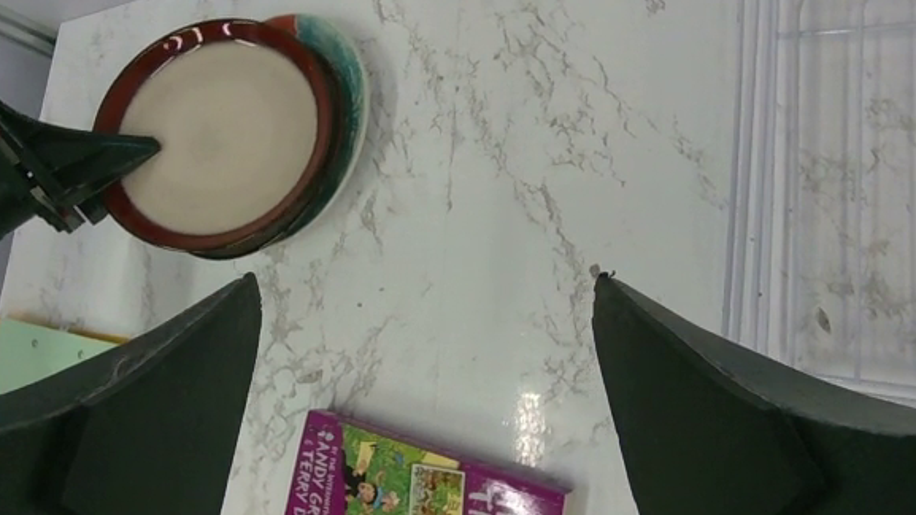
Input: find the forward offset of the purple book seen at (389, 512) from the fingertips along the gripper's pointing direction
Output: Approximately 1.2 in.
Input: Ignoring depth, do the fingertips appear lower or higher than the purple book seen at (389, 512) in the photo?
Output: Higher.
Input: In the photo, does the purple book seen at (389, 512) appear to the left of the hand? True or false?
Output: True.
